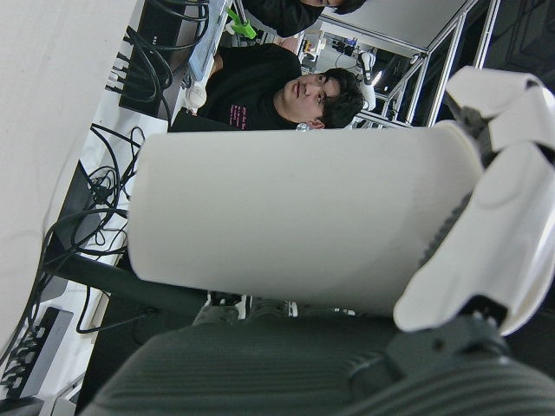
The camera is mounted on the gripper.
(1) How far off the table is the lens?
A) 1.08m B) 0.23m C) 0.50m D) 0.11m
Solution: B)
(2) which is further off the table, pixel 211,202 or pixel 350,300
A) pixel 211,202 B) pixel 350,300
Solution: B)
